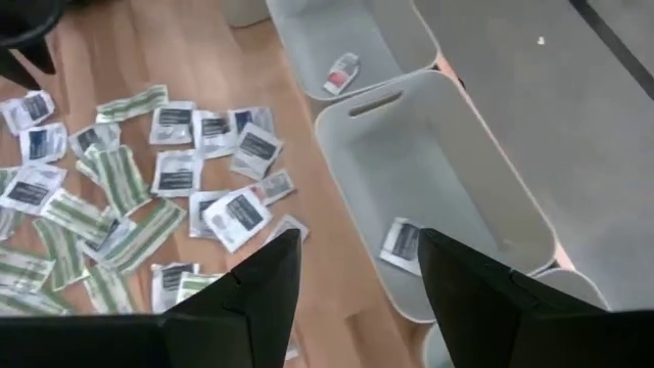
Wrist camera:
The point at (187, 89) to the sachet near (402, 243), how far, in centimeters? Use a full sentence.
From the point at (187, 89) to the sachet near (402, 243) it is 31.2cm.
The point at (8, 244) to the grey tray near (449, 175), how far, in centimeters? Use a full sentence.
From the point at (8, 244) to the grey tray near (449, 175) it is 46.9cm.
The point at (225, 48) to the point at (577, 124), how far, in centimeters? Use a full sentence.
From the point at (225, 48) to the point at (577, 124) it is 143.5cm.
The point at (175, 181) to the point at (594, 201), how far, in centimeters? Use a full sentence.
From the point at (175, 181) to the point at (594, 201) it is 141.9cm.
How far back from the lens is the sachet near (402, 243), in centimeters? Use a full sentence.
The distance from the camera to the sachet near (402, 243) is 32.7cm.
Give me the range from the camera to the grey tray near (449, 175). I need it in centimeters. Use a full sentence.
The z-distance from the camera to the grey tray near (449, 175) is 35.2cm.
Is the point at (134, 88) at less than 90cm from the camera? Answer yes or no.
yes
